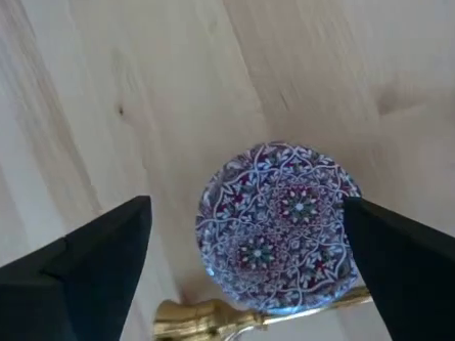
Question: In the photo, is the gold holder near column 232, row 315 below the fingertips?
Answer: Yes.

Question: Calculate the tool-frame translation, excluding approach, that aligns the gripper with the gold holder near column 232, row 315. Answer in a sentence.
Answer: The alignment correction needed for the gold holder near column 232, row 315 in the end effector's frame is 0.2 in left and 2.3 in down.

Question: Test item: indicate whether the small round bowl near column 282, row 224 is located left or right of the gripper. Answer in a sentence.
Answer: To grasp the small round bowl, the jaws have to slide right.

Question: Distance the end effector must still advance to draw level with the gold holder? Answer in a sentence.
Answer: The remaining forward travel before the fingers are even with the gold holder is 0.5 in.

